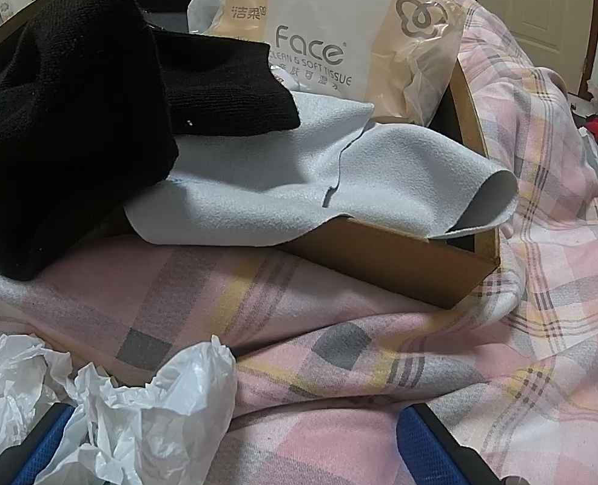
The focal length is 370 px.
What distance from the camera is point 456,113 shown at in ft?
0.525

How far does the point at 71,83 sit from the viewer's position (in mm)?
67

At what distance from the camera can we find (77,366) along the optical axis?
9.4cm

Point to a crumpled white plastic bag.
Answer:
(119, 435)

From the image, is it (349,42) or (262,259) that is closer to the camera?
(262,259)

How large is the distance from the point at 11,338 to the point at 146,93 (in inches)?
3.22

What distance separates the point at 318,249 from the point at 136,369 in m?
0.063

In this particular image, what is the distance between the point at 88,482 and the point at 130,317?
46 mm

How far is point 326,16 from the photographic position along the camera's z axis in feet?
0.488

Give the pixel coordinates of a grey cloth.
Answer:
(301, 181)

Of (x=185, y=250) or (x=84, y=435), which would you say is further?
(x=185, y=250)

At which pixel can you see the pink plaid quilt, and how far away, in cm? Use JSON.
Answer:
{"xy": [361, 375], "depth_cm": 9.4}

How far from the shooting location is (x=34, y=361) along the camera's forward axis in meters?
0.085

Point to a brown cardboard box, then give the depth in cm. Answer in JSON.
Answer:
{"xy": [452, 260], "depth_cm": 10.0}

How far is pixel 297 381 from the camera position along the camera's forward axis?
0.298ft

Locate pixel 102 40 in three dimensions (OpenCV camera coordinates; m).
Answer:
(-0.040, -0.047, 0.066)

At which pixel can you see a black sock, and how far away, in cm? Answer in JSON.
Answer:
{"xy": [70, 132], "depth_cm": 7.3}

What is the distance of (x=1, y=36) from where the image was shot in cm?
18.8

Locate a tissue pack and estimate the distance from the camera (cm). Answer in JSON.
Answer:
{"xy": [337, 11], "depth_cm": 14.7}

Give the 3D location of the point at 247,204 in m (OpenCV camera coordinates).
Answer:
(-0.014, -0.010, 0.100)

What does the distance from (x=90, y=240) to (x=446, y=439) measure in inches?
4.45

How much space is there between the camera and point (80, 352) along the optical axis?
93 millimetres

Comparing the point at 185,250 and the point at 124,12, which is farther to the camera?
the point at 185,250
